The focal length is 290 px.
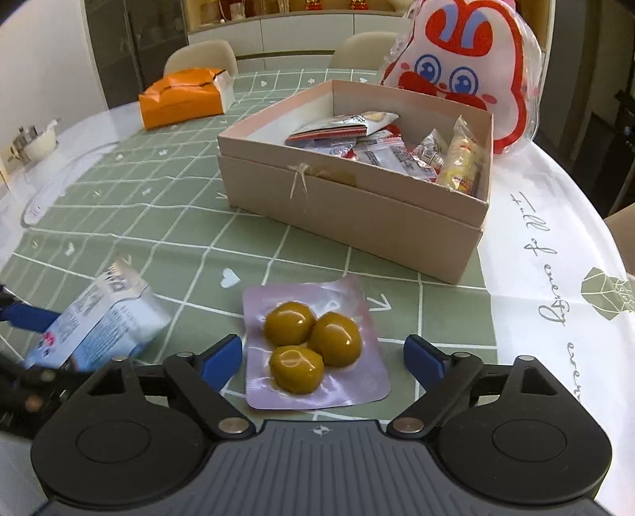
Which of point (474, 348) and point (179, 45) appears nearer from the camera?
point (474, 348)

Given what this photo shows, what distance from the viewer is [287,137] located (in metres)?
0.273

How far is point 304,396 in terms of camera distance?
0.137 m

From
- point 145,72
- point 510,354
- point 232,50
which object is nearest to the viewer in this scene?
point 510,354

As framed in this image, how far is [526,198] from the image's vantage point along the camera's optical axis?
246 mm

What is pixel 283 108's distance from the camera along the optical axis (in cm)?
25.3

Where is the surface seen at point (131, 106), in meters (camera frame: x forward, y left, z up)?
(0.634, 0.545, 0.466)

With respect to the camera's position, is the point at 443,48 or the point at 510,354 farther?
the point at 443,48

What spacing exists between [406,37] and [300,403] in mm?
411

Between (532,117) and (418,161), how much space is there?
16.9 centimetres

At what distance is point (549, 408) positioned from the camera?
0.162 feet

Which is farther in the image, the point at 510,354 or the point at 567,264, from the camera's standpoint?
the point at 567,264

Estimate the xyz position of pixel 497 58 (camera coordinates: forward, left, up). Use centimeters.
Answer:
(21.6, -19.2, 22.6)

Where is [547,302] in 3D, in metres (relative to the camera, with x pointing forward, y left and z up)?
(0.162, -0.160, -0.024)

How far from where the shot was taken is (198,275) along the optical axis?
192 millimetres

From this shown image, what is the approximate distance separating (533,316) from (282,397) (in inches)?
6.42

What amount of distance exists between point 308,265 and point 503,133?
0.884 feet

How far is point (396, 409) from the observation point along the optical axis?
0.129 metres

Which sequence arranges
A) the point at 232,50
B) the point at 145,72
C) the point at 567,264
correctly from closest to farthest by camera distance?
the point at 567,264 < the point at 232,50 < the point at 145,72

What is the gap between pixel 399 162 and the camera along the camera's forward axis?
0.215 m

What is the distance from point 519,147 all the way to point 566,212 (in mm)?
101

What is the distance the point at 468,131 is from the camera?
0.248m

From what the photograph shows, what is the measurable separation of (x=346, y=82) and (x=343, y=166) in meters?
0.206
